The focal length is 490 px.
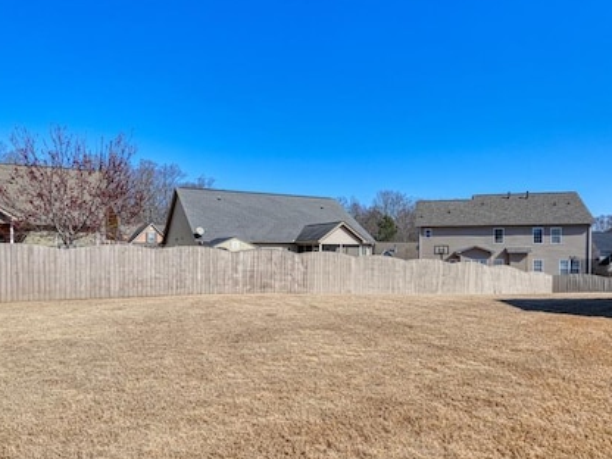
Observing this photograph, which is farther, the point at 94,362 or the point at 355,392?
the point at 94,362

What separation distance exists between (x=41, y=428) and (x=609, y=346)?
5829 mm

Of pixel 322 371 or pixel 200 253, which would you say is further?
pixel 200 253

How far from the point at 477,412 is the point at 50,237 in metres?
19.6

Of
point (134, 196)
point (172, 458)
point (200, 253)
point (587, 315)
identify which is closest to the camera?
point (172, 458)

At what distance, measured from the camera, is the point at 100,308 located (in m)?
10.1

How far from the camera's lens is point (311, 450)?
306 centimetres

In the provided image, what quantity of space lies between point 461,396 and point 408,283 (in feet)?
45.6

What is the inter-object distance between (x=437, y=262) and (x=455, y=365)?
14.1 meters

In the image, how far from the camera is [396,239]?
57377 millimetres

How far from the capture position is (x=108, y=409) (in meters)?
3.92

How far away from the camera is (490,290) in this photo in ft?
66.1

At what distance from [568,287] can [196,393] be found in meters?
24.1

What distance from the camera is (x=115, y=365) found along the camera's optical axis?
17.4 ft

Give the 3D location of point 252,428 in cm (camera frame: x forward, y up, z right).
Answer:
(346, -145, -39)

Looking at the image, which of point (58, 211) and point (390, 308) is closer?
point (390, 308)

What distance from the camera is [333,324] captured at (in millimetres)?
7763

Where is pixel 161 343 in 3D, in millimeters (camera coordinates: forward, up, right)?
(6420, -1528, -1926)

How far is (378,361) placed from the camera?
5276 millimetres

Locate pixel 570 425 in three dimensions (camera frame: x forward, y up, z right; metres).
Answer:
(3.32, -1.38, 1.85)

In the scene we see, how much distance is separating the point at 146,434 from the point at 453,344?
12.8 feet

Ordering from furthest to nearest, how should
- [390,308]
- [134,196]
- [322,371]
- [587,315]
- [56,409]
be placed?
1. [134,196]
2. [390,308]
3. [587,315]
4. [322,371]
5. [56,409]

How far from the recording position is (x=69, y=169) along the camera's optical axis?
18.2 meters
